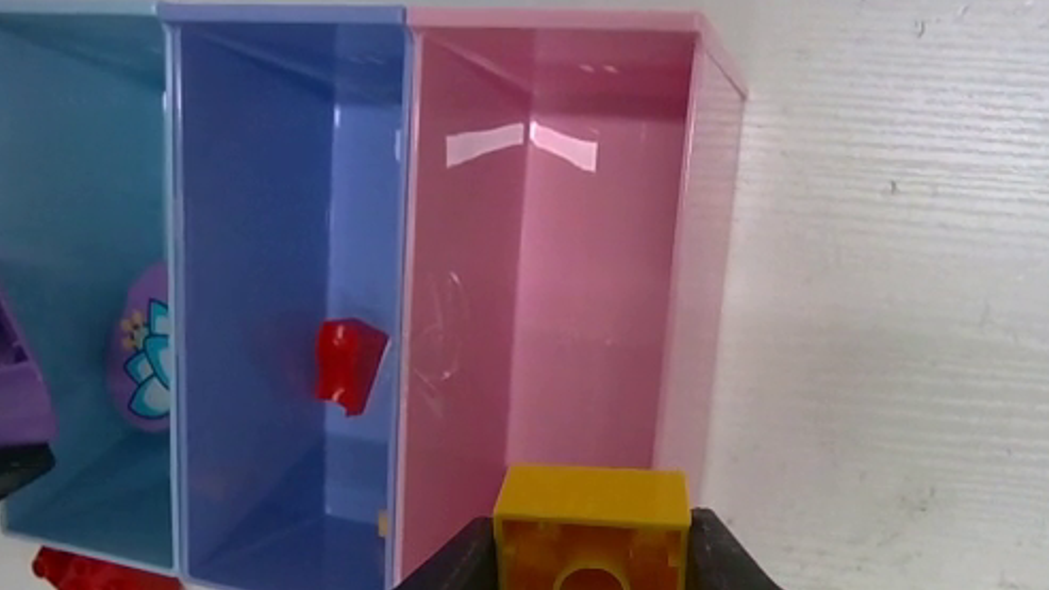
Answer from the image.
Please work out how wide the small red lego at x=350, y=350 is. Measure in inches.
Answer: 0.8 inches.
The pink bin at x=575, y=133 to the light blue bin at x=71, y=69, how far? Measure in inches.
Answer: 6.6 inches.
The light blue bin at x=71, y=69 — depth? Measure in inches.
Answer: 10.8 inches.
